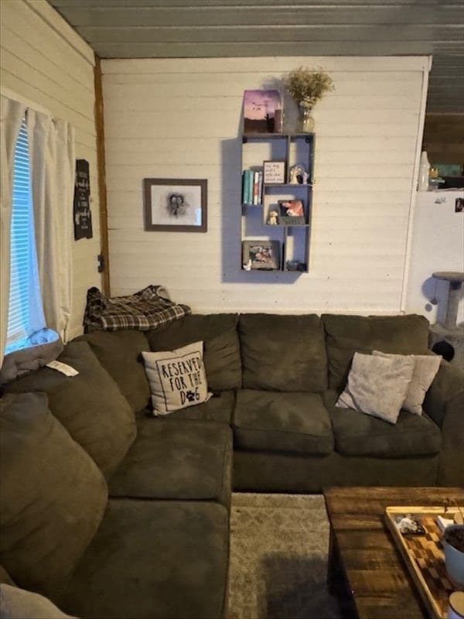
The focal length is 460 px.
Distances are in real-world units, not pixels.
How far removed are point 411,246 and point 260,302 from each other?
3.98 feet

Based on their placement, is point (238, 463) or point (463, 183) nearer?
point (238, 463)

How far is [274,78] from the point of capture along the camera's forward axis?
319cm

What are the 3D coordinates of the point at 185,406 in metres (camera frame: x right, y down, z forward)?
(-0.27, 0.57, 2.73)

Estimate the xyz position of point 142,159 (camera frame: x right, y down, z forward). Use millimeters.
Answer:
(-643, -1082, 3344)

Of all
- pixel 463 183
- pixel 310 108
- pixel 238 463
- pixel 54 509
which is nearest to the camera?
pixel 54 509

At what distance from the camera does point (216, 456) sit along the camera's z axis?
2.20 m

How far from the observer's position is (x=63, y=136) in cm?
247

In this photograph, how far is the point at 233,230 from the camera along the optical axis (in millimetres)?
3408

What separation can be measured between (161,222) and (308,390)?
5.25 ft

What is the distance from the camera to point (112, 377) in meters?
2.51

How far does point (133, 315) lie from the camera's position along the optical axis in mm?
3010

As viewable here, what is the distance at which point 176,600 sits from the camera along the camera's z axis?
1376 mm

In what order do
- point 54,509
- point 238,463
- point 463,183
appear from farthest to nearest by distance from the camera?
point 463,183
point 238,463
point 54,509

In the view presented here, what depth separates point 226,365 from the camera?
3.01 metres

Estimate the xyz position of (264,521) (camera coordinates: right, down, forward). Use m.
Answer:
(0.17, 1.10, 2.41)

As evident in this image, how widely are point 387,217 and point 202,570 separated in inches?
106

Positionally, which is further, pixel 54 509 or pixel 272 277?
pixel 272 277

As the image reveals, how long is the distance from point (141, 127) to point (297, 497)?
2.65 metres

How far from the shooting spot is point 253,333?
3.11 metres

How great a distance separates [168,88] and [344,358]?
220 cm

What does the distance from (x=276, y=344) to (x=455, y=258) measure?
1.60m

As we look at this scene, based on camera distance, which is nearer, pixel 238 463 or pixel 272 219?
pixel 238 463
